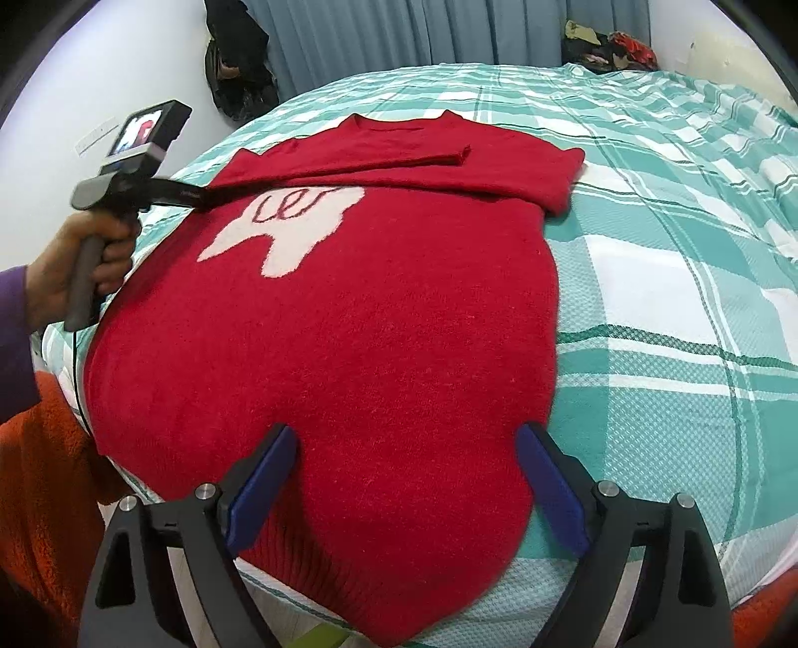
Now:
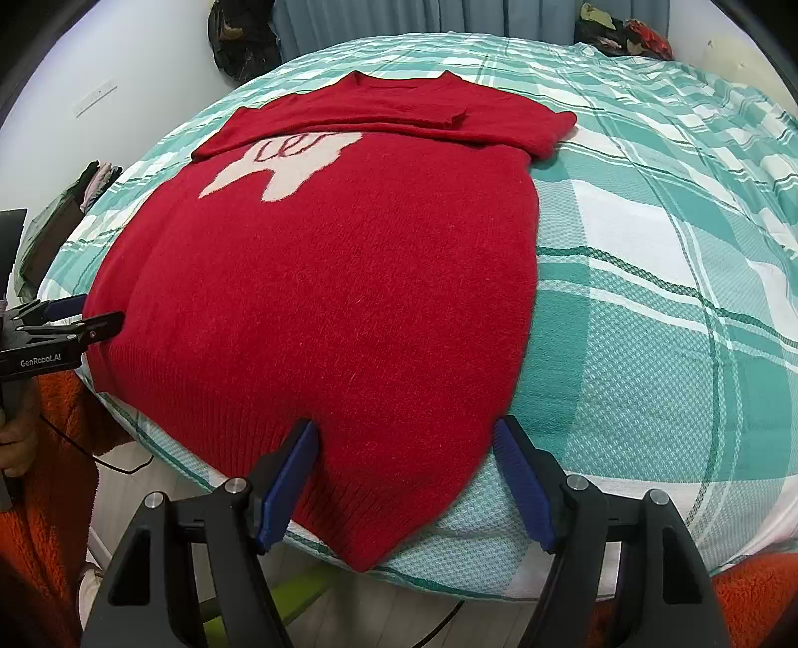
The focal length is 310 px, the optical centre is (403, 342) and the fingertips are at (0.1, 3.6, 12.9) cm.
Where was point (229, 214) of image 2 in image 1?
[228, 288]
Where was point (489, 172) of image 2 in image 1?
[502, 237]
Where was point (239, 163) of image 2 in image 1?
[238, 223]
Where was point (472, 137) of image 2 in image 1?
[481, 191]
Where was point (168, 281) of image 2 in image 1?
[168, 360]
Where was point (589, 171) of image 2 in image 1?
[601, 219]
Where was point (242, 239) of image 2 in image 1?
[243, 323]
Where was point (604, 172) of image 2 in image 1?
[616, 216]
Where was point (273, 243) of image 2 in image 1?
[277, 333]
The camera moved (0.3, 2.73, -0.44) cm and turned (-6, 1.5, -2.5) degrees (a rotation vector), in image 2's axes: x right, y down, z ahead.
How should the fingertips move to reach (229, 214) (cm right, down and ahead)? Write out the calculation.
In image 1: (228, 288)
Lens distortion: too large to triangulate
Depth ~ 15.8 cm
Right of the camera ~ -10.8 cm
Down from the camera ~ -8.0 cm
From the fingertips = (right, down, depth) - fingertips = (-10.8, -8.0, 15.8) - (0.1, 3.6, 12.9) = (-10.9, -11.6, 2.9) cm
Between the fingers? no
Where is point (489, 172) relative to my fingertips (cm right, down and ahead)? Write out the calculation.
In image 1: (502, 237)
Lens distortion: too large to triangulate
Depth ~ 15.6 cm
Right of the camera ~ 5.0 cm
Down from the camera ~ -9.9 cm
From the fingertips = (right, down, depth) - fingertips = (5.0, -9.9, 15.6) - (0.1, 3.6, 12.9) = (4.9, -13.5, 2.7) cm
Between the fingers? no
